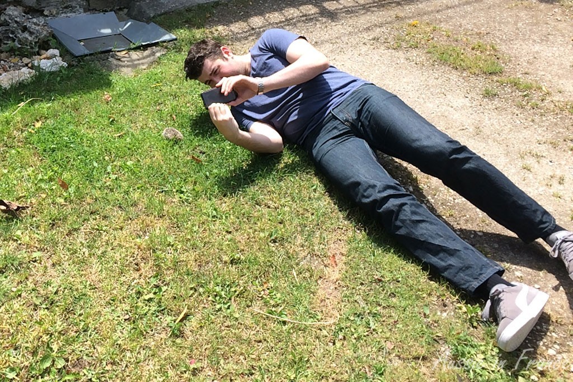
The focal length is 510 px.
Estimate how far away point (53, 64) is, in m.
4.69
